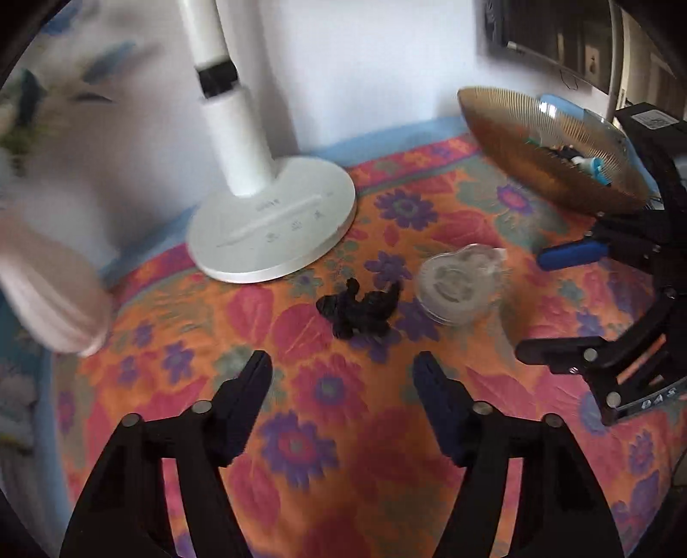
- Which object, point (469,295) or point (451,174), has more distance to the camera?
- Point (451,174).
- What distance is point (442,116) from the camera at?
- 36.2 centimetres.
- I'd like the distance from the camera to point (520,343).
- 11.8 centimetres.
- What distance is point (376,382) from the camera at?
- 13.7 centimetres.
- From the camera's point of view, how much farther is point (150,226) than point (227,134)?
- 9.3 centimetres.
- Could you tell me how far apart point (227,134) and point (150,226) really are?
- 18.3 centimetres.
